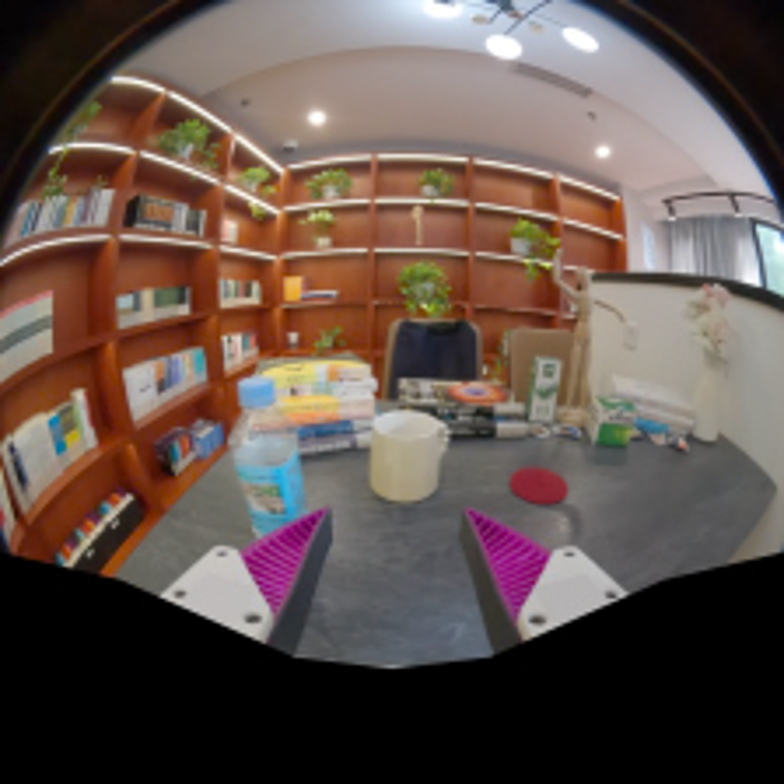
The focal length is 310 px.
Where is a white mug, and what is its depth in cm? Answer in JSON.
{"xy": [407, 446], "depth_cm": 32.9}
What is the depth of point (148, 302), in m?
1.106
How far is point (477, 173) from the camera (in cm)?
213.0
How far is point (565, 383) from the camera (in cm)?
115.4
